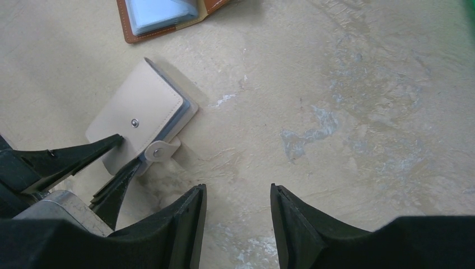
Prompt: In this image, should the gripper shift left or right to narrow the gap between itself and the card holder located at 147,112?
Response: Left

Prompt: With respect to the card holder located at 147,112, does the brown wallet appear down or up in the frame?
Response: Up

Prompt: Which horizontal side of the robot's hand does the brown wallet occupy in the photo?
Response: Left

